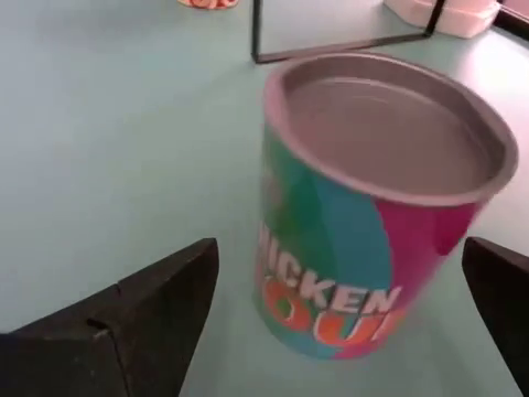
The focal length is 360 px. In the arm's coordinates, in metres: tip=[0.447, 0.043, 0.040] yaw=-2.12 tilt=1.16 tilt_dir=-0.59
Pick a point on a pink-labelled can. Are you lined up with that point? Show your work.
Pink-labelled can: pixel (391, 152)
Spot straight below the gripper: (350, 256)
Error right in the image ~ 0.006 m
Error up in the image ~ 0.009 m
Image right, in the arm's axes = (cos(yaw), sin(yaw)) = (cos(-2.12), sin(-2.12)) = (-0.522, -0.853)
Image up, in the arm's axes = (-sin(yaw), cos(yaw)) = (0.853, -0.522)
Move = error right * image right + error up * image up = 0.006 * (-0.522, -0.853) + 0.009 * (0.853, -0.522) = (0.005, -0.010) m
Goal = tip + move = (0.447, 0.043) + (0.005, -0.010) = (0.452, 0.033) m
Length of the move = sqrt(0.005**2 + (-0.010)**2) = 0.011 m
Lined up (within 0.02 m)? 0.011 < 0.02, so yes
